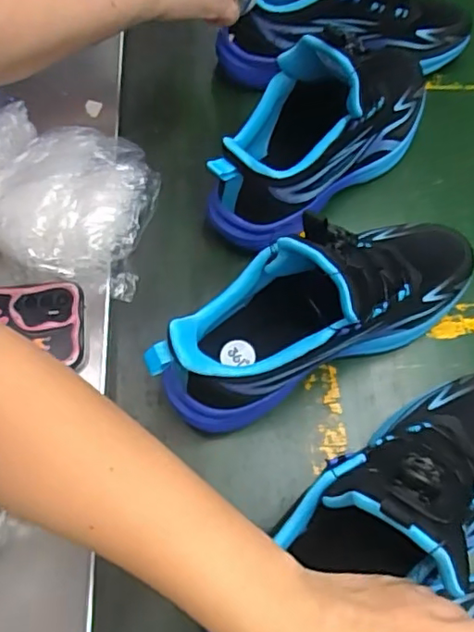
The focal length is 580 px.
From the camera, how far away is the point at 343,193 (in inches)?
22.06

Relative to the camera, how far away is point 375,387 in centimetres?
49.0

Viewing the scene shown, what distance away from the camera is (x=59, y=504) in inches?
10.27

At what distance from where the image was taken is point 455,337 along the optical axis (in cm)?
51.4

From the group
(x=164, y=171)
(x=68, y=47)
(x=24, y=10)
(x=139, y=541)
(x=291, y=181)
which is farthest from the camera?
(x=164, y=171)

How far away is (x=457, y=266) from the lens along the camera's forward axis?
0.483m

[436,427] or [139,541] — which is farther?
[436,427]

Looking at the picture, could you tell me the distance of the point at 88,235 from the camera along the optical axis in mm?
472

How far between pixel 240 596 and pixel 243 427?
219 millimetres

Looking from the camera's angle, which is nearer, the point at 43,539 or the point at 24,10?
the point at 24,10

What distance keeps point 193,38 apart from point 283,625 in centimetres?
58.2

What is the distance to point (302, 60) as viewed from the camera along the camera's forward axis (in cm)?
46.1

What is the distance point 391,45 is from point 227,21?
207 mm

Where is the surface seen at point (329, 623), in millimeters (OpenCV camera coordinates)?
(41, 135, 269)

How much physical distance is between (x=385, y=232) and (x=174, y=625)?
340 millimetres

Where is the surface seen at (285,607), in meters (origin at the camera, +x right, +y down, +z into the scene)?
(0.022, 0.127, 0.267)

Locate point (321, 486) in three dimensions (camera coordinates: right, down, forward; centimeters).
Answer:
(5.0, 9.9, 34.9)

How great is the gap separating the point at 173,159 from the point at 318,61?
18.3 cm

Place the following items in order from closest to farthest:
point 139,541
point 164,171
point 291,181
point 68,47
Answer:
point 139,541, point 68,47, point 291,181, point 164,171

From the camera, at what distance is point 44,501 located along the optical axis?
262 millimetres

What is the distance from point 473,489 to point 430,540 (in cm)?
11.6

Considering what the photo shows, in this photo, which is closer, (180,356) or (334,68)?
(180,356)

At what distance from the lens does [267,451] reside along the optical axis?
1.551ft
